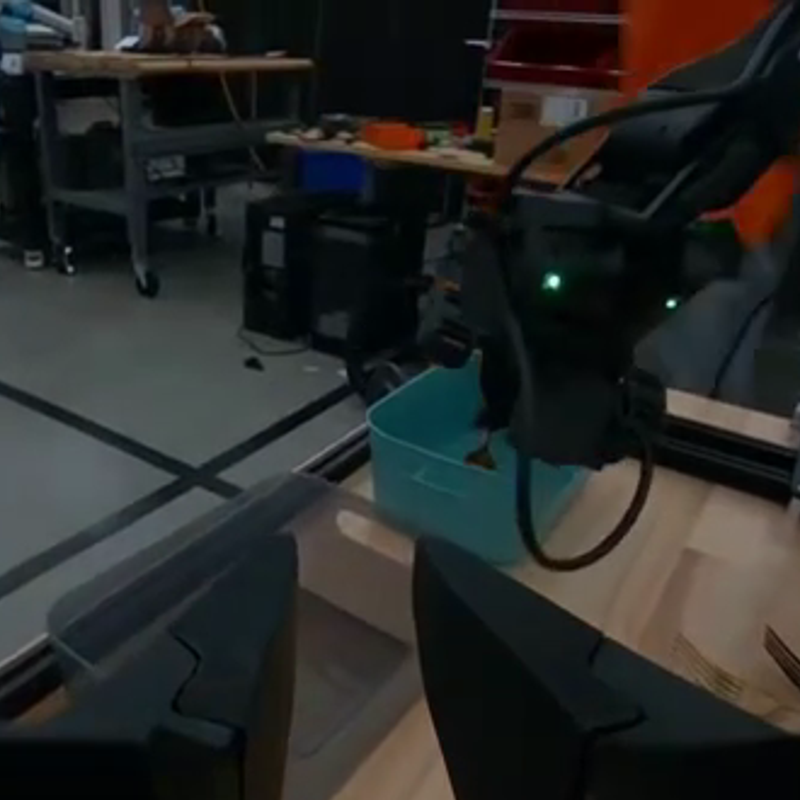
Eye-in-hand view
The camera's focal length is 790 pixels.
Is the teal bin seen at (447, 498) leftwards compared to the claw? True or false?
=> false
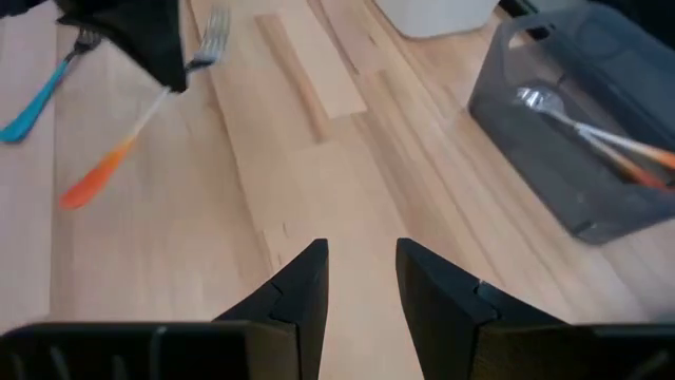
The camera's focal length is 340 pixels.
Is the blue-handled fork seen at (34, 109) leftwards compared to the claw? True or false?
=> true
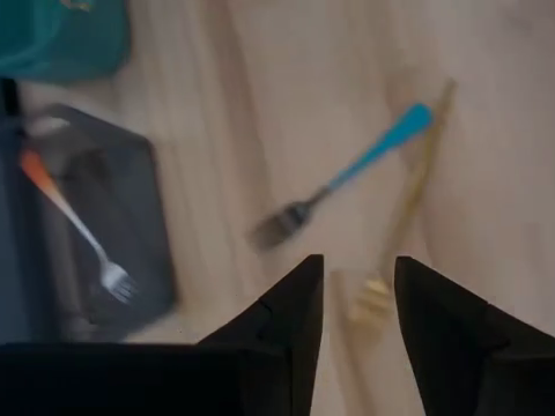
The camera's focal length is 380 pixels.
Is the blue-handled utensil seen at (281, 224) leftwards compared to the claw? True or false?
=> true
